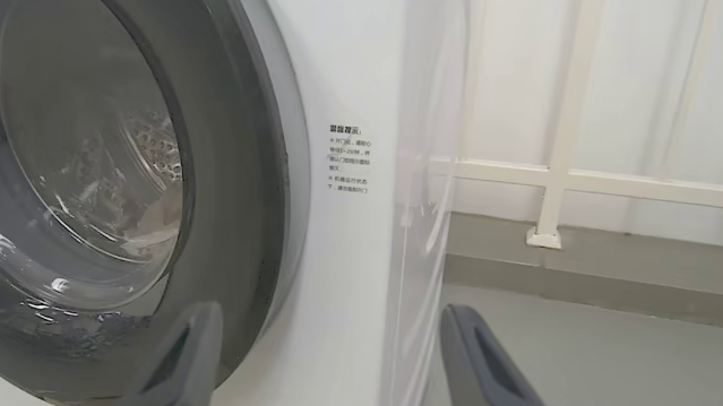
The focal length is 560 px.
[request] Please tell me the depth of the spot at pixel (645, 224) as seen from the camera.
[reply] Estimated at 1.243 meters.
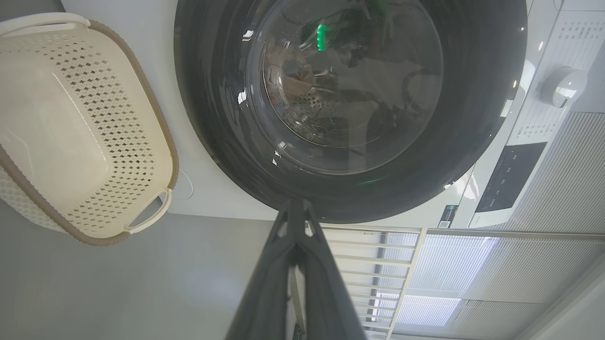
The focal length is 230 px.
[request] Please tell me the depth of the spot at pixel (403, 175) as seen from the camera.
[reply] Estimated at 0.375 meters.
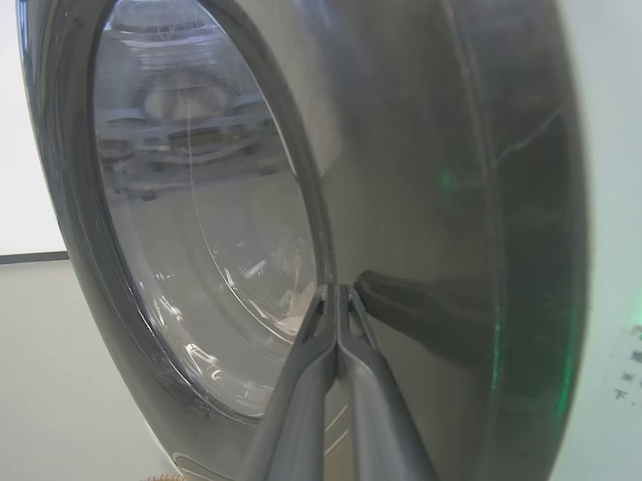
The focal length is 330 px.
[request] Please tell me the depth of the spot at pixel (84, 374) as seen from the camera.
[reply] Estimated at 0.729 meters.
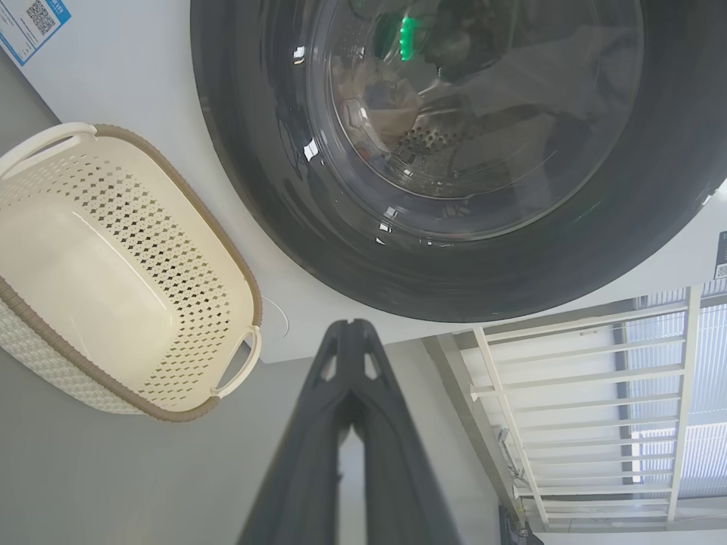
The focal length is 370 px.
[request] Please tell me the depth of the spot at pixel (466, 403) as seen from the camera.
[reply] Estimated at 1.700 meters.
